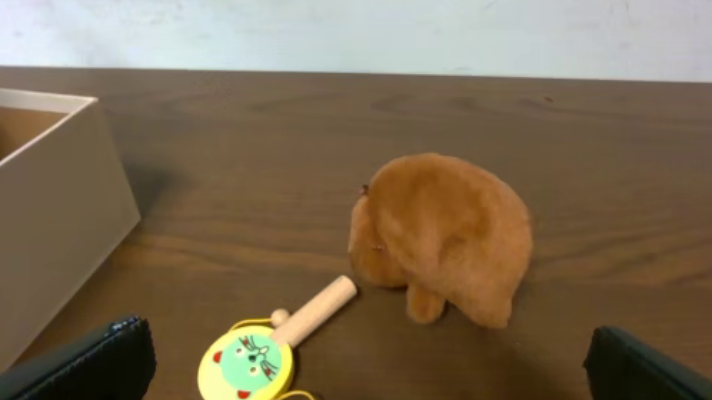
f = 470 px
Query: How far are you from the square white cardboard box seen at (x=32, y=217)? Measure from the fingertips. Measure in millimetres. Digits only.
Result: 247
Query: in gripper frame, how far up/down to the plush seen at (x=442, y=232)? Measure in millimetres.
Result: down: 52
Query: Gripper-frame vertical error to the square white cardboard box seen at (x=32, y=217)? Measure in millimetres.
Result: down: 50
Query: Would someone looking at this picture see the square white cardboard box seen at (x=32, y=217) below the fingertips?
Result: No
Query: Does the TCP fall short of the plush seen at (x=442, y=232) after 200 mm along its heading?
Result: No
